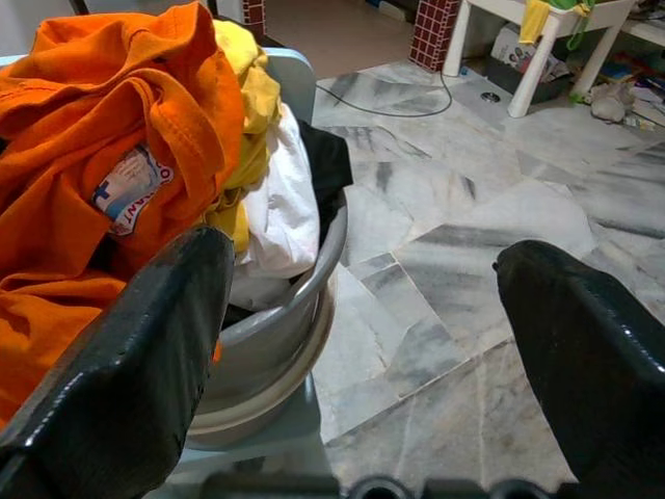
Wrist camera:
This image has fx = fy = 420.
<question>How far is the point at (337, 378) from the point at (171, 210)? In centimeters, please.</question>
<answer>roughly 73.2 cm</answer>
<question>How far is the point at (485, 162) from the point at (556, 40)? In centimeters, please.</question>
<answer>roughly 62.8 cm</answer>
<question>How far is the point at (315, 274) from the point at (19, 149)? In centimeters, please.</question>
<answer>roughly 21.0 cm</answer>
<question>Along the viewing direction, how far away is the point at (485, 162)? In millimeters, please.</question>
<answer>roughly 1432 mm</answer>
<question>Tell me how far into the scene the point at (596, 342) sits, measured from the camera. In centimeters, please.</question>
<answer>roughly 6.6 cm</answer>
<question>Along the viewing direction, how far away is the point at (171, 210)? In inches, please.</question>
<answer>roughly 9.3 in</answer>
